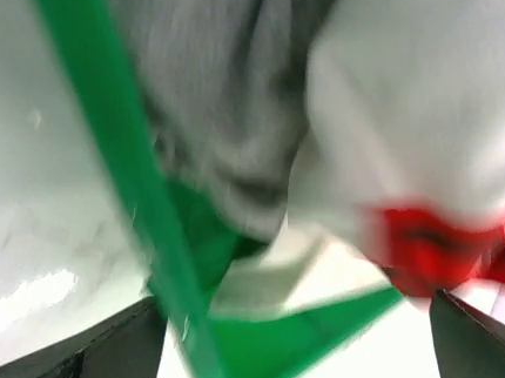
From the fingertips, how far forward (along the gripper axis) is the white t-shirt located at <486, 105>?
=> about 0.6 inches
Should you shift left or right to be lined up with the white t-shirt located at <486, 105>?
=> right
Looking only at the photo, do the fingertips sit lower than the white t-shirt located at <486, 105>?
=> yes
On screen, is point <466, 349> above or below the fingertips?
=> below
